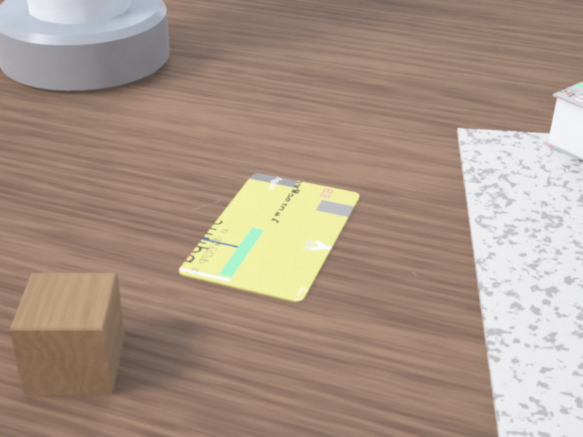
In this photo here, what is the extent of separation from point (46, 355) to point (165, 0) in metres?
0.394

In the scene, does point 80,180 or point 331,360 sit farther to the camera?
point 80,180

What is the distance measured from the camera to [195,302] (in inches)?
13.28

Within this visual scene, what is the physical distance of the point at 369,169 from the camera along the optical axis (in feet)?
1.396

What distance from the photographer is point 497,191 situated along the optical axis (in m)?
0.405

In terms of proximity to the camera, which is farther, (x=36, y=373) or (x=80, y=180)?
(x=80, y=180)

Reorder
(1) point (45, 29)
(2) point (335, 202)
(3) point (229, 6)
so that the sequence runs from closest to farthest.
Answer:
(2) point (335, 202) < (1) point (45, 29) < (3) point (229, 6)

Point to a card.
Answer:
(272,237)

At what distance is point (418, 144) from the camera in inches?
17.62

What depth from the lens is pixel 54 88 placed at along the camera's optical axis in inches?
19.11

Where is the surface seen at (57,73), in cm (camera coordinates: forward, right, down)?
(48.0, -13.1, -8.1)

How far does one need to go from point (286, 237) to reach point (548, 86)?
0.731 feet

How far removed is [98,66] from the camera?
0.481 metres

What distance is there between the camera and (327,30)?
1.895 feet

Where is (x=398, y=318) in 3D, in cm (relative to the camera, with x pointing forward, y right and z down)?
(33.1, 4.1, 3.9)

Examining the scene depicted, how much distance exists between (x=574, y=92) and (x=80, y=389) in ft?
0.926

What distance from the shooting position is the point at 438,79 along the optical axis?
0.515m

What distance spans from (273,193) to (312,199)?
1.9 cm
